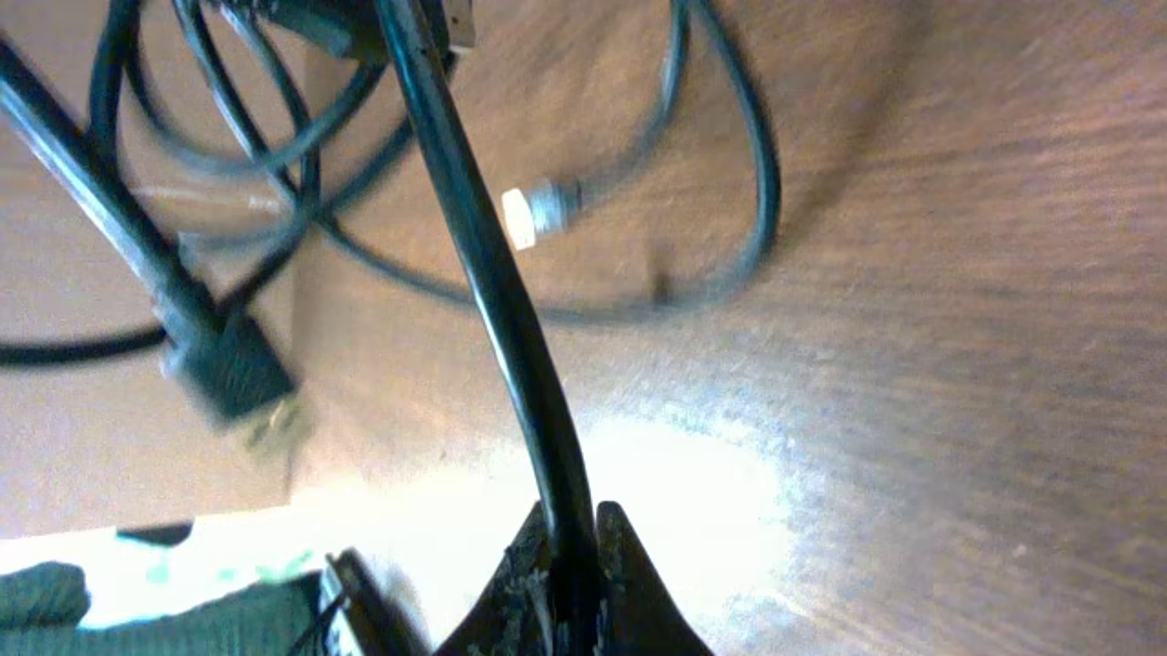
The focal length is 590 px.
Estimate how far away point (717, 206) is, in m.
0.17
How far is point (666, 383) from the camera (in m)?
0.18
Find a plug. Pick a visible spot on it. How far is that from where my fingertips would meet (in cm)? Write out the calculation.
Where the fingertips would meet: at (577, 542), depth ~ 9.5 cm
Plug: at (540, 210), depth ~ 24.4 cm
Ahead = object depth - fingertip depth = 24.4 - 9.5 = 14.9 cm
Right of the fingertips ~ -1.5 cm
Down from the fingertips ~ -8.2 cm
Distance = sqrt(ahead**2 + right**2 + down**2) = sqrt(14.9**2 + (-1.5)**2 + (-8.2)**2) = 17.1 cm
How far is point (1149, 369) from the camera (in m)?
0.09
